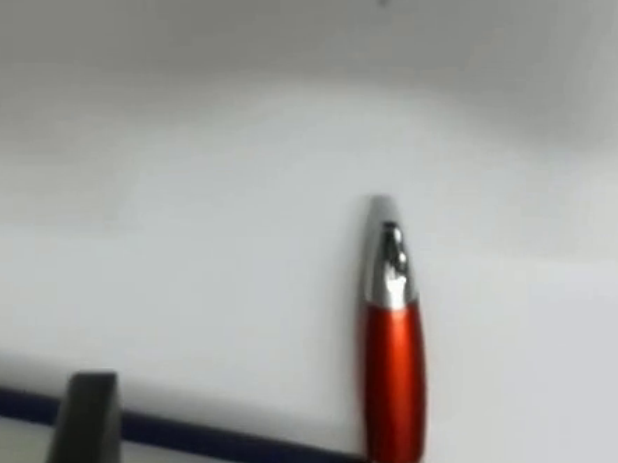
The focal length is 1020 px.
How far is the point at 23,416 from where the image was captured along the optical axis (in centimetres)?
21.5

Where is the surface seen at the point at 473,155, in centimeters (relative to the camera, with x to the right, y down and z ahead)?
(2.9, -1.4, 19.3)

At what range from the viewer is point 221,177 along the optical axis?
0.19 meters

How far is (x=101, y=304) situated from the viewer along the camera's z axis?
20.5 cm

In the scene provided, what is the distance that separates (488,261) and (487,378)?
0.090 ft

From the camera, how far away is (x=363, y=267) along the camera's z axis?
202 mm

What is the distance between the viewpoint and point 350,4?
7.09 inches

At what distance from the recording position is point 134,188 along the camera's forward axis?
19.4 cm

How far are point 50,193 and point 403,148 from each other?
0.220 feet

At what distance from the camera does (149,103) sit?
18.6 centimetres

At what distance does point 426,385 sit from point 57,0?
106 mm

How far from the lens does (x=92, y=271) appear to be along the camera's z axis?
0.660 feet

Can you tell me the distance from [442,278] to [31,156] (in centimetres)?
8.3

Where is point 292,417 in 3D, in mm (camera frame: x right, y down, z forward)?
(-4, 40, 218)

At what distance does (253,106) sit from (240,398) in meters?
0.07

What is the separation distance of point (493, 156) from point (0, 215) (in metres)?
0.09

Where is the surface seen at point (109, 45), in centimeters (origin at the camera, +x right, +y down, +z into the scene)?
(-3.6, -3.3, 18.2)

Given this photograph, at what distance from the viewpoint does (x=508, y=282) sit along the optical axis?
205 millimetres
